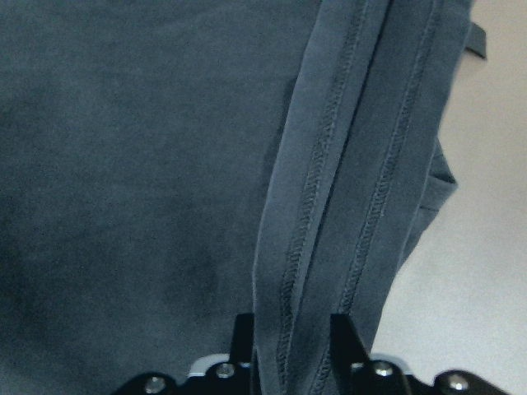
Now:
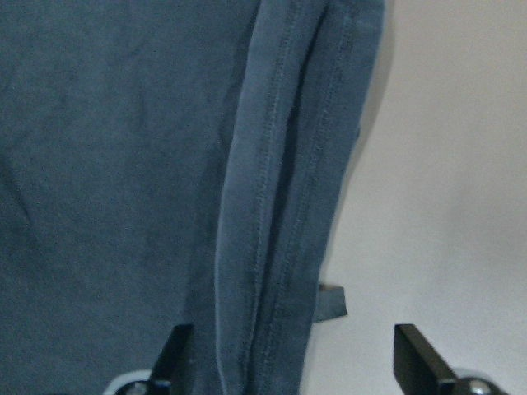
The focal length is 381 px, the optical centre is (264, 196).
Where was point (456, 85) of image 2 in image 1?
out of view
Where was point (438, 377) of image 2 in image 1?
on the gripper
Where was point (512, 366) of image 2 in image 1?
out of view
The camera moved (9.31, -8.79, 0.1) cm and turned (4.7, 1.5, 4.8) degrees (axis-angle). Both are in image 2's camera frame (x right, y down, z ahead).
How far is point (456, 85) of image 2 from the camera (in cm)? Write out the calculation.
Same point in image 1: out of view, so can't triangulate
Estimated depth ≈ 27.5 cm
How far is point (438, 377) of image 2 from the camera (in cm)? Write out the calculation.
Same point in image 1: it moves with the camera, so can't triangulate
Estimated depth ≈ 11.1 cm
